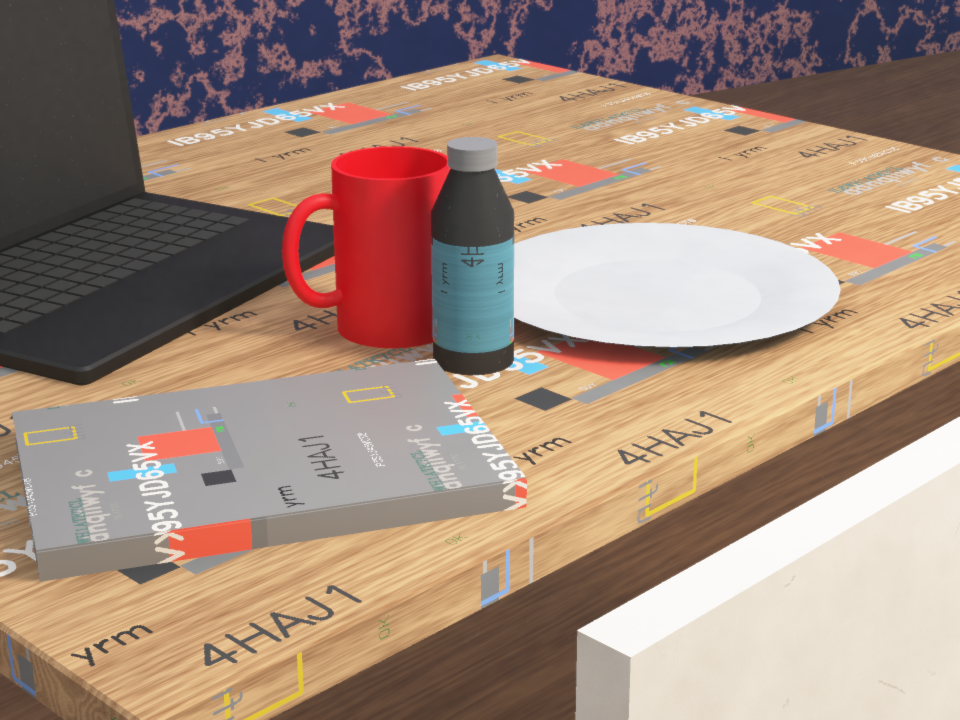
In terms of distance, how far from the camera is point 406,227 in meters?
1.08

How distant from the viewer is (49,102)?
128.6 centimetres

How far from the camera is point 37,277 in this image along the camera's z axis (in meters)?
1.20

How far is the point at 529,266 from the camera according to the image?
1.22 metres

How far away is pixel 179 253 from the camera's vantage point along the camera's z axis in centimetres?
124.8

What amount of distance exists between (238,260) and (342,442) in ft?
1.07

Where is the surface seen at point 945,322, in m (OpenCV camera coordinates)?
(0.307, -0.025, 1.150)

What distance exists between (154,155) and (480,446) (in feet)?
2.27

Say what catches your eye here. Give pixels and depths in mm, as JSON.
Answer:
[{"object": "laptop", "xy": [96, 216], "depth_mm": 1325}, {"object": "mug", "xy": [376, 244], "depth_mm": 1086}]

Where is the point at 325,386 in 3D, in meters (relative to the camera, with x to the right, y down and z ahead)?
(-0.090, 0.015, 1.014)

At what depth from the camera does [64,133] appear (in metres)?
1.30

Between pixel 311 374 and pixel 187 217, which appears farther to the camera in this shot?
pixel 187 217

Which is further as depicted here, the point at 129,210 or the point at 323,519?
the point at 129,210

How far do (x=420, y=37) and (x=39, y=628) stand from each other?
3448mm

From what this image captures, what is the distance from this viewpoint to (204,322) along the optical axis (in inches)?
45.25

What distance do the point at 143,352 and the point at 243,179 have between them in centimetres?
38.8

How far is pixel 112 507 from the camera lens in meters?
0.88
